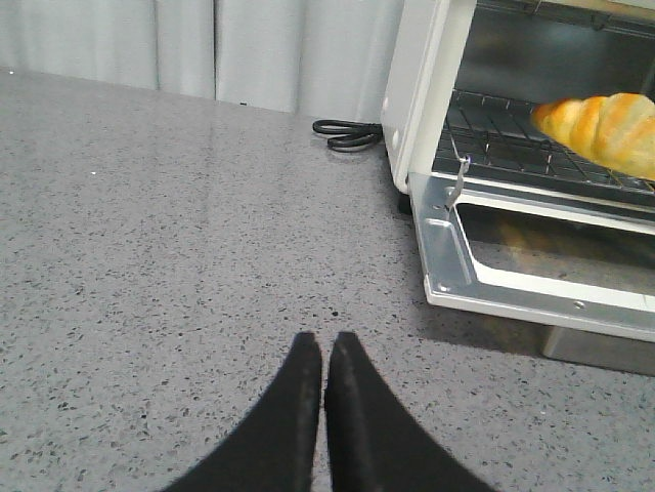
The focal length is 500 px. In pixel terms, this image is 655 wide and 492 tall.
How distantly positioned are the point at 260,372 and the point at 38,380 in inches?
3.86

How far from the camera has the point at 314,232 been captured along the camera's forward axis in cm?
38.5

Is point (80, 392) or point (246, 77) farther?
point (246, 77)

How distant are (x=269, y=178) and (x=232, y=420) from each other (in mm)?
273

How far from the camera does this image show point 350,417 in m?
0.078

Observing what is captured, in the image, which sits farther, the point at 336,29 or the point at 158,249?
the point at 336,29

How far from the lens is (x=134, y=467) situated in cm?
19.7

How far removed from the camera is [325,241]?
0.375 metres

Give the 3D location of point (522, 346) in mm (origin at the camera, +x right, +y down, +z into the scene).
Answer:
(114, 71, 299)

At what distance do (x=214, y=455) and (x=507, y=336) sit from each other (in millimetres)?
269

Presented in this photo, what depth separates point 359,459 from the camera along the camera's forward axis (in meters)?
0.067

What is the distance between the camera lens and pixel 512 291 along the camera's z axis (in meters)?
0.283

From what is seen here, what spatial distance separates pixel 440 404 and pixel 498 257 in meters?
0.171

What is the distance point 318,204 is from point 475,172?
0.134 metres

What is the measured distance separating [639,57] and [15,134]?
621mm

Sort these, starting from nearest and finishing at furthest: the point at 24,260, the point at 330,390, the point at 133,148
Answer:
the point at 330,390
the point at 24,260
the point at 133,148

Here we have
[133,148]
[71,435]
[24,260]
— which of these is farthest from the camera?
[133,148]

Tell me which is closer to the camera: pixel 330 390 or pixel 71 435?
pixel 330 390

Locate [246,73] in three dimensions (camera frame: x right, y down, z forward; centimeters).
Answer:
(-10.5, -19.4, 64.5)

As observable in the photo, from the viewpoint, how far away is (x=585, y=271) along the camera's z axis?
391 mm

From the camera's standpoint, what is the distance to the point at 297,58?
0.642 metres

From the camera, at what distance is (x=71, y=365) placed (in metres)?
0.236

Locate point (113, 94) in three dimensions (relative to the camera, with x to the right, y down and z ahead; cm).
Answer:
(-25.7, -15.6, 60.7)
